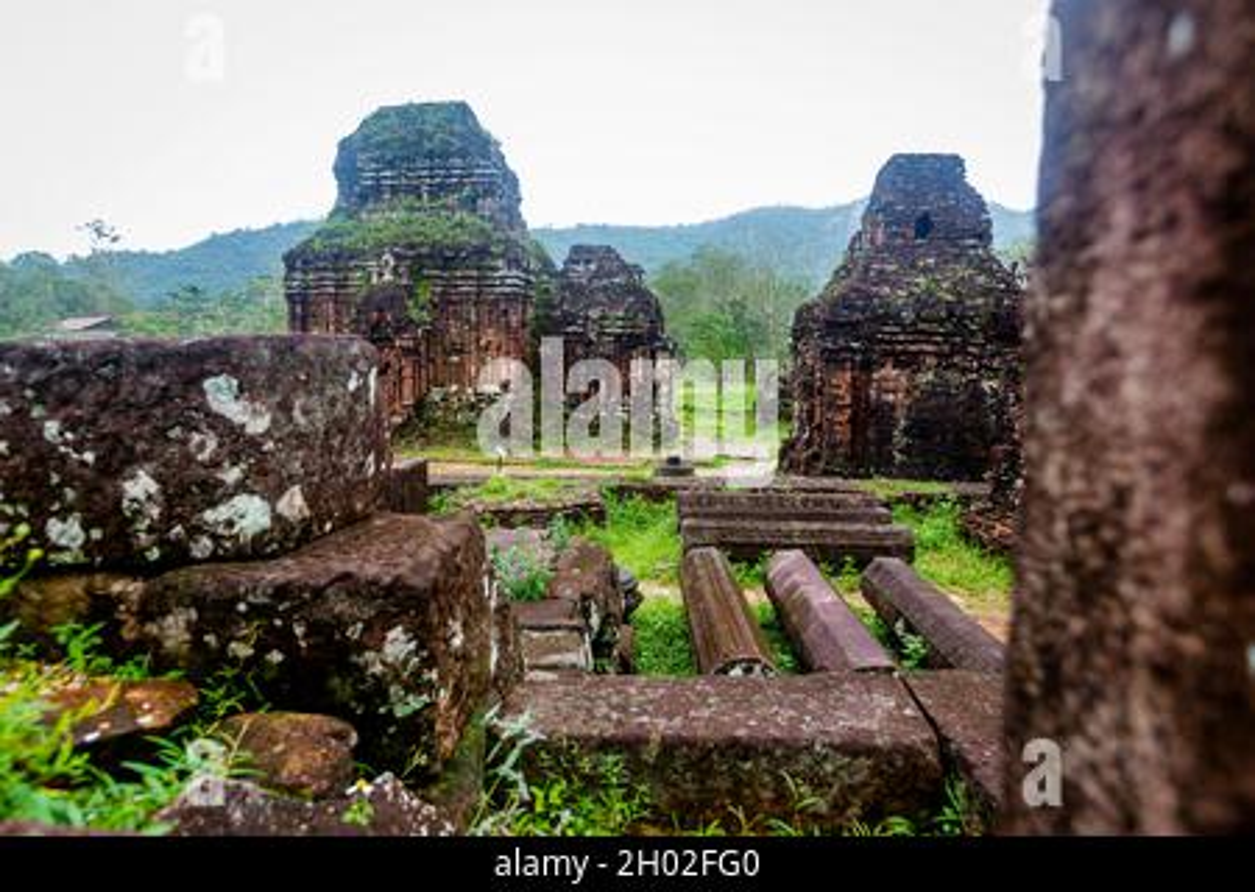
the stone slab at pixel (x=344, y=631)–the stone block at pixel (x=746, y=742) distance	3.6 ft
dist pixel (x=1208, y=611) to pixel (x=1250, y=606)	0.2 ft
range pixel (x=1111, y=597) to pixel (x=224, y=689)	6.3 ft
